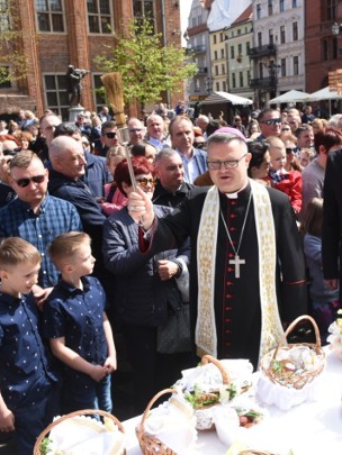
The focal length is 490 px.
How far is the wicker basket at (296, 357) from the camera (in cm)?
205.1
